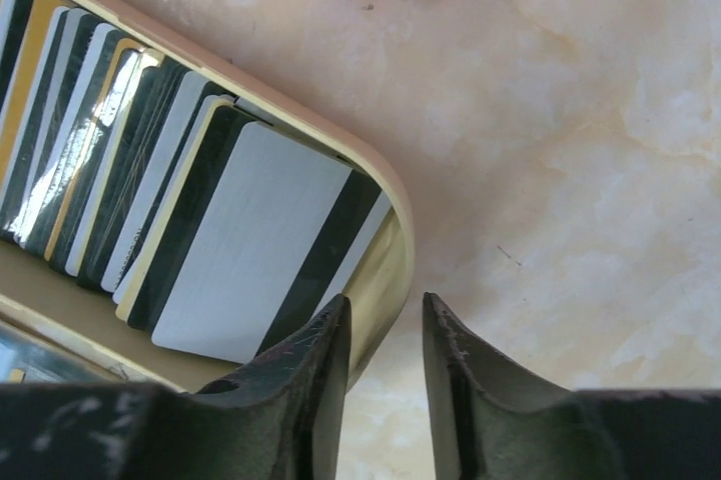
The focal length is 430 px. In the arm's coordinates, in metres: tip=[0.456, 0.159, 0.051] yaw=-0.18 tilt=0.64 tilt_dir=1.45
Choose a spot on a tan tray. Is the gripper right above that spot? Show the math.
Tan tray: at (21, 290)
Going straight down, the gripper lands at: (386, 302)
Error right in the image: about -0.124 m
Error up in the image: about 0.004 m
Image right, in the arm's axes = (cos(yaw), sin(yaw)) = (cos(-0.18), sin(-0.18)) = (0.984, -0.179)
Image up, in the arm's axes = (-sin(yaw), cos(yaw)) = (0.179, 0.984)
Move = error right * image right + error up * image up = -0.124 * (0.984, -0.179) + 0.004 * (0.179, 0.984) = (-0.121, 0.026) m
New position = tip + move = (0.456, 0.159) + (-0.121, 0.026) = (0.335, 0.185) m
Length of the move = sqrt((-0.121)^2 + 0.026^2) = 0.124 m
Lined up (within 0.02 m)? 0.124 >= 0.02, so no
